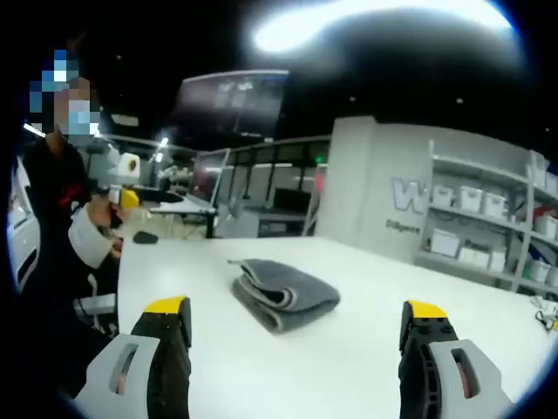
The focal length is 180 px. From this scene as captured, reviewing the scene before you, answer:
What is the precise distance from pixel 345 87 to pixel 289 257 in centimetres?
258.9

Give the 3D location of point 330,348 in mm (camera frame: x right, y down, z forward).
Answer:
(67, 216, 243)

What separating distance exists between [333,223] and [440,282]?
230.8cm

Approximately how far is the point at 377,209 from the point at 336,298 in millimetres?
2588

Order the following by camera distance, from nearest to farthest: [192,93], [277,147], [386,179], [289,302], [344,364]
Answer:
[344,364], [289,302], [192,93], [386,179], [277,147]

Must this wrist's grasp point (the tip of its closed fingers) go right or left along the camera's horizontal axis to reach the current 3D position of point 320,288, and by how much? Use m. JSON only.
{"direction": "right", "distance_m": 0.048}

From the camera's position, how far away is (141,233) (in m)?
0.490

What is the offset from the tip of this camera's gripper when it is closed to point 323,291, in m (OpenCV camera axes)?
(0.053, 0.091, 0.210)

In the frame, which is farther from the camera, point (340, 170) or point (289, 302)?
point (340, 170)

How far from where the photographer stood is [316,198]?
3000mm

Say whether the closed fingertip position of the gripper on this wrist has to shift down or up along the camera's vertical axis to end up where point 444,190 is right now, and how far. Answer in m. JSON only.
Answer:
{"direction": "up", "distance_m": 0.365}

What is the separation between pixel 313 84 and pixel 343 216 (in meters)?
2.122

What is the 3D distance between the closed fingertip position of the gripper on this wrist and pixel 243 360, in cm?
17.2

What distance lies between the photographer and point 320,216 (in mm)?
3041

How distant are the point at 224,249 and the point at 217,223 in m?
2.304

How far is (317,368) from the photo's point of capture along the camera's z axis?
0.643 feet

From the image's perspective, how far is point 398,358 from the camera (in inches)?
8.15

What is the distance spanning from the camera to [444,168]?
175.2 centimetres

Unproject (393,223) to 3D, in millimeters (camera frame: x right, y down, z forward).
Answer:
(1538, 91, 2457)

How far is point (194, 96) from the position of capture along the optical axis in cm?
67.2

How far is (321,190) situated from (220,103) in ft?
8.271

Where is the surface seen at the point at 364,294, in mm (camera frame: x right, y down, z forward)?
(215, 224, 471)

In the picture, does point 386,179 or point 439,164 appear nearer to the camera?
point 439,164

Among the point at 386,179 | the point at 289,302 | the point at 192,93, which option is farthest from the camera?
the point at 386,179

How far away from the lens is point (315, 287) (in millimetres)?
340

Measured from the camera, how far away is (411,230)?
228.6 centimetres

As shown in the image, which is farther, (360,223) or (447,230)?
(360,223)
